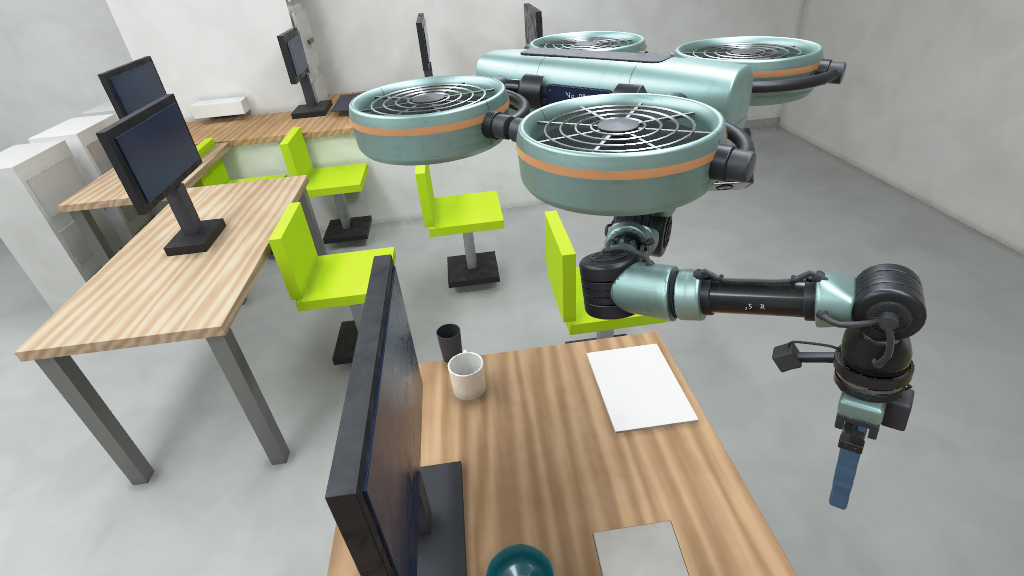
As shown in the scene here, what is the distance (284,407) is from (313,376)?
0.21 metres

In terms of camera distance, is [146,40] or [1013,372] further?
[146,40]

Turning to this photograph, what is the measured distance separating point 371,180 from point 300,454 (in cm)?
215.2

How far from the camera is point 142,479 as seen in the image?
206.0cm

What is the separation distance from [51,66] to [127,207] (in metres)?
1.80

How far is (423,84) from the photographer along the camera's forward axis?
89.4 centimetres

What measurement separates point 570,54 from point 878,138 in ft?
13.46

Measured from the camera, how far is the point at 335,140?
11.562 feet

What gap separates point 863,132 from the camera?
4021mm

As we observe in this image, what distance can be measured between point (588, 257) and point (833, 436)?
187.6 centimetres

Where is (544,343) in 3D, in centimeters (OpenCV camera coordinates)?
(16.5, 28.2, 261.6)

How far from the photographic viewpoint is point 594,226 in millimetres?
3619

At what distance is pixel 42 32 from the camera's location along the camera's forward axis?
12.921 ft

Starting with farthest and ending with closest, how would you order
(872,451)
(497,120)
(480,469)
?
1. (872,451)
2. (480,469)
3. (497,120)

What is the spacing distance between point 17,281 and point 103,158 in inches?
47.50

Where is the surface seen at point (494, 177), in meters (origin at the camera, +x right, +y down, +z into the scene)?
(-0.130, -0.818, 3.810)

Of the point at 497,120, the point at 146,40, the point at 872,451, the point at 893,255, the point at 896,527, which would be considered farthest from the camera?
the point at 146,40

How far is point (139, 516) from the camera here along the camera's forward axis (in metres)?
1.95

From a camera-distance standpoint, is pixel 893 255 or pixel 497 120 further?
pixel 893 255

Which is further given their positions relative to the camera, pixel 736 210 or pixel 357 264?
pixel 736 210

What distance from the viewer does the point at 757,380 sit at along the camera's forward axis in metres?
2.30

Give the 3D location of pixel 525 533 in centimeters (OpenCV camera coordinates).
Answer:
(2.7, 48.4, 101.4)

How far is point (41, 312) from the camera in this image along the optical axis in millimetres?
3201
